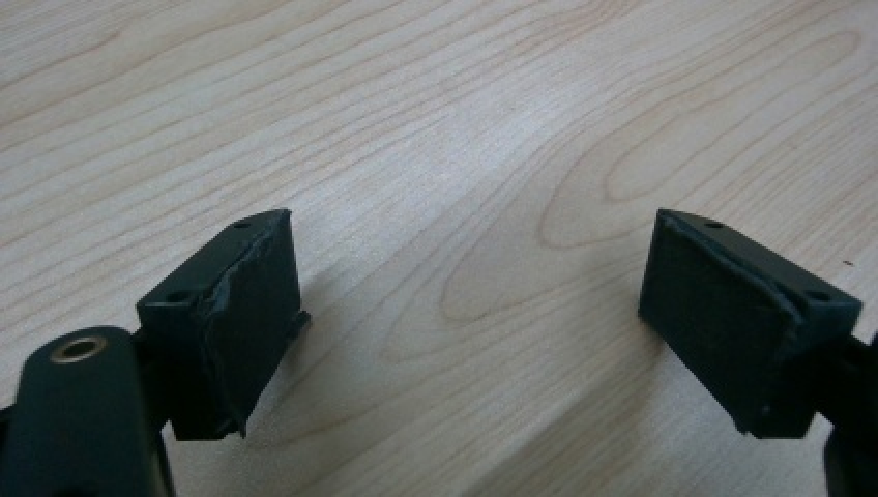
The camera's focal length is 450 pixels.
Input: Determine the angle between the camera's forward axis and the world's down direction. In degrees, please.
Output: 25
